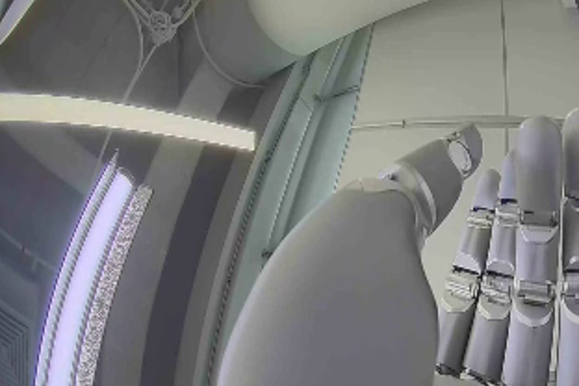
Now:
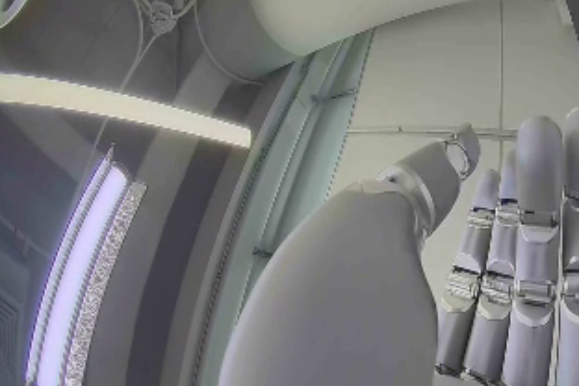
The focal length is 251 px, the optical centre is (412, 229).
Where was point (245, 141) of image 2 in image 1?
[250, 145]
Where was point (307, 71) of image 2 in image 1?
[308, 71]
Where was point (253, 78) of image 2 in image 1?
[255, 82]
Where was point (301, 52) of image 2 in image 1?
[302, 53]
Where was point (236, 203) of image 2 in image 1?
[243, 206]
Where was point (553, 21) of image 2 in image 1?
[555, 3]
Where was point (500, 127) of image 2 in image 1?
[505, 114]
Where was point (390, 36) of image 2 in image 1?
[390, 30]
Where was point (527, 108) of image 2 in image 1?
[532, 91]
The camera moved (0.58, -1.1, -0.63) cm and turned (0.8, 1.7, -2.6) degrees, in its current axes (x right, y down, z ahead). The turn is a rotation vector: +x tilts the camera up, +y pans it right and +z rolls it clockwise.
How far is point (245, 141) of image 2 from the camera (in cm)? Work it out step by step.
Same point in image 1: (250, 145)
Lens distortion: too large to triangulate
Depth by eye ≈ 128.6 cm
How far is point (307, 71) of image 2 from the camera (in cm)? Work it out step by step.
Same point in image 1: (308, 71)
Lens distortion: too large to triangulate
Depth by eye ≈ 181.3 cm
